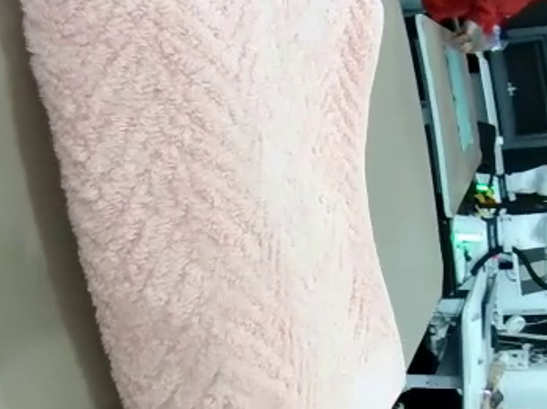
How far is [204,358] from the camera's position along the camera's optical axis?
0.177 m

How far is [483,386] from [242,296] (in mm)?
2069

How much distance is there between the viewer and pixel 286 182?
228 mm

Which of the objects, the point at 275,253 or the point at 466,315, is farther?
the point at 466,315

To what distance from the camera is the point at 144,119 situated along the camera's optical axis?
168 millimetres

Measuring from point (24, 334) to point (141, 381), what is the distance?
0.042 m

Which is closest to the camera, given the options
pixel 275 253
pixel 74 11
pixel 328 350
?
pixel 74 11

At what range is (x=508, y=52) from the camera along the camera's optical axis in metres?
4.001

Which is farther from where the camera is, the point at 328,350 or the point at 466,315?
the point at 466,315

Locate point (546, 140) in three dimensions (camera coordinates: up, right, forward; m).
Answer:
(0.540, 2.101, 4.041)

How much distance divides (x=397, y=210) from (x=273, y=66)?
1.388 feet

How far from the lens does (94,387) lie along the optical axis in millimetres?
192

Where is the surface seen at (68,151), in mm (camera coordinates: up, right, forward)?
(18, -63, 168)

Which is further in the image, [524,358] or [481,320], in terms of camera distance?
[524,358]

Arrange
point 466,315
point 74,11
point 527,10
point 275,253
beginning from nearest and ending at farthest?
point 74,11
point 275,253
point 466,315
point 527,10

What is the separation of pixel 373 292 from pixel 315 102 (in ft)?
0.370

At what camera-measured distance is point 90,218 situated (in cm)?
17.1

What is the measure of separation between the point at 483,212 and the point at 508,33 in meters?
2.484

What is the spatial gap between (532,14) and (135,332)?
448.2 centimetres

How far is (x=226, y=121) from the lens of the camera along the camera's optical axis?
0.181 meters

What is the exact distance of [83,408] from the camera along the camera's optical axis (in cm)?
18.5

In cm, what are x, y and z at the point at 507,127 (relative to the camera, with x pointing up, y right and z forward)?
(62.7, 180.7, 414.6)

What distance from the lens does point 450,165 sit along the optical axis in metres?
1.685
